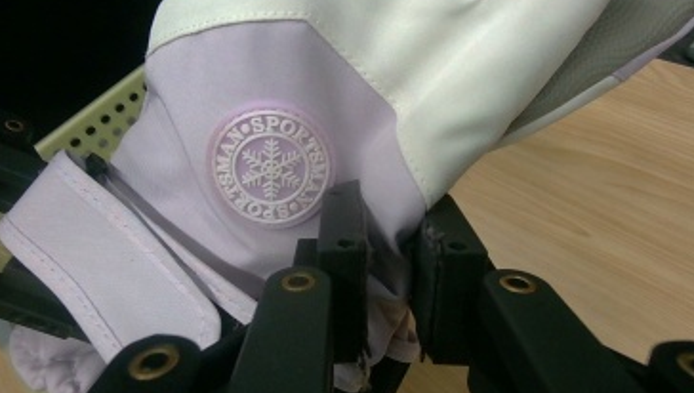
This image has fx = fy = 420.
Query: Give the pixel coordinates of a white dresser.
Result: No white dresser in view, so I can't say.
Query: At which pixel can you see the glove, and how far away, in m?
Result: (340, 50), 0.08 m
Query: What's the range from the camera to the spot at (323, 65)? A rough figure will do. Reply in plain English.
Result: The camera is 0.08 m from the spot at (323, 65).
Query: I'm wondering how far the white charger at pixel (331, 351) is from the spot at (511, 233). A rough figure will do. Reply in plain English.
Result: I'd need a view that shows the white charger, and this one doesn't.
